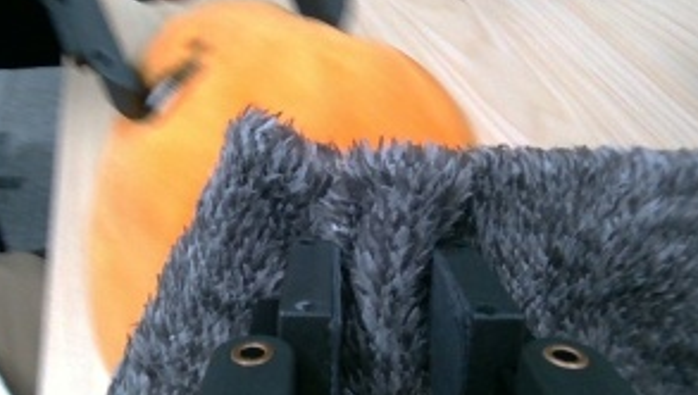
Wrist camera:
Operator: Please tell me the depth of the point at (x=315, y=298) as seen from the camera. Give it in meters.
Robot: About 0.075 meters
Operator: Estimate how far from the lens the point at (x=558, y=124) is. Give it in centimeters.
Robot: About 27.0 centimeters
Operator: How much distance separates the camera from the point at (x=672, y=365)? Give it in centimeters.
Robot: About 9.8 centimeters
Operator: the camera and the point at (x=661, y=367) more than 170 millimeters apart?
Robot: No
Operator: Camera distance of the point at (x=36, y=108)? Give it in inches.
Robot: About 55.7 inches
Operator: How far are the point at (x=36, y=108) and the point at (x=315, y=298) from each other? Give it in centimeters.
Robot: About 161.7 centimeters
